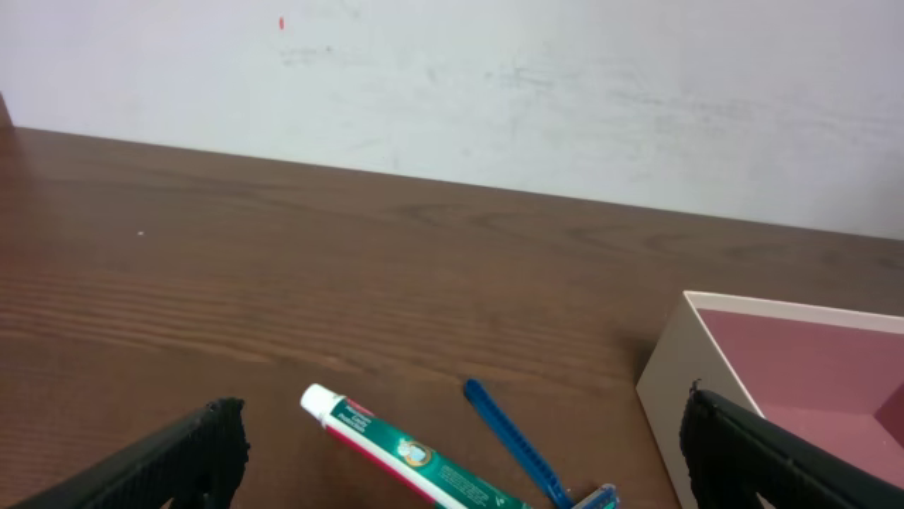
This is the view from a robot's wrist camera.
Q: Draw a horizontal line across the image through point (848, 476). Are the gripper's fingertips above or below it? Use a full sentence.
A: In the image, the gripper's fingertips are above point (848, 476).
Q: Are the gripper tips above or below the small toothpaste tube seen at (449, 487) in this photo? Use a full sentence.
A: In the photo, the gripper tips are above the small toothpaste tube seen at (449, 487).
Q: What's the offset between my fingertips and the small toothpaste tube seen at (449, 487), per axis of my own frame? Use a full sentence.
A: 2 millimeters left, 146 millimeters down and 94 millimeters forward to get there.
